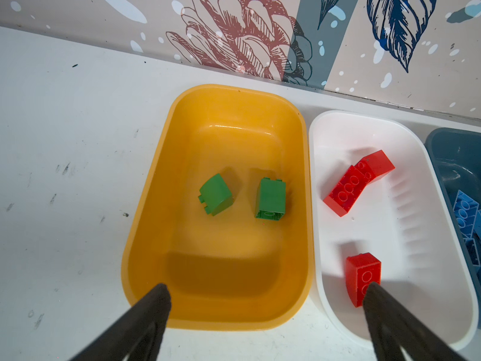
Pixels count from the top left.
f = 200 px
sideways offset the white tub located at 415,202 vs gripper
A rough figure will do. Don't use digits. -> Right by two hundred one millimetres
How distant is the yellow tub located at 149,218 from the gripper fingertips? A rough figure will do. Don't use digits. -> One hundred fifty millimetres
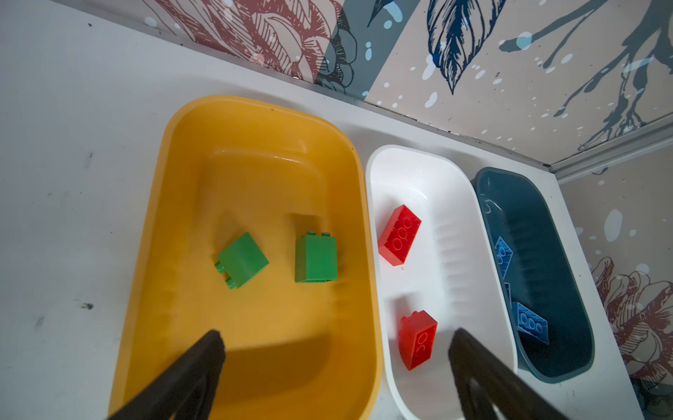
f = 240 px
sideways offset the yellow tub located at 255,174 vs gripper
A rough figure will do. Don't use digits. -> Left by eighty-two millimetres
